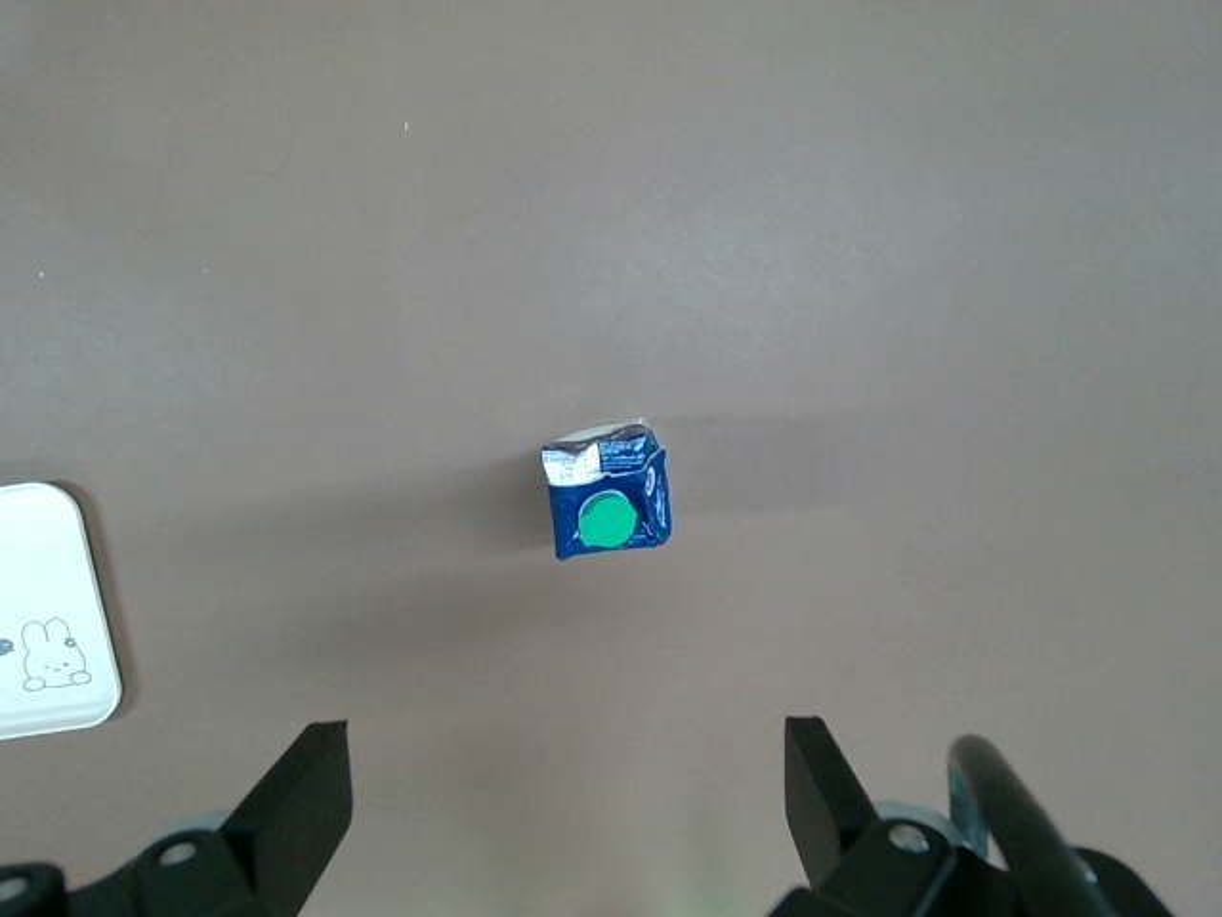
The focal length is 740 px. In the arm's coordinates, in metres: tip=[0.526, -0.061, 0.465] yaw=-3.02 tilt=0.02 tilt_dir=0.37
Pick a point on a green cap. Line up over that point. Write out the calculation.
Green cap: pixel (604, 516)
Going straight down, the gripper lands at: (601, 510)
Error right in the picture ≈ 0.003 m
Error up in the picture ≈ -0.003 m
Picture right, in the arm's axes = (cos(yaw), sin(yaw)) = (cos(-3.02), sin(-3.02)) = (-0.993, -0.121)
Picture up, in the arm's axes = (-sin(yaw), cos(yaw)) = (0.121, -0.993)
Move = error right × picture right + error up × picture up = 0.003 × (-0.993, -0.121) + (-0.003) × (0.121, -0.993) = (-0.003, 0.003) m
New position = tip + move = (0.526, -0.061) + (-0.003, 0.003) = (0.523, -0.058) m
Distance to move = √((-0.003)² + 0.003²) = 0.004 m
Lined up already (within 0.02 m)? 0.004 < 0.02, so yes
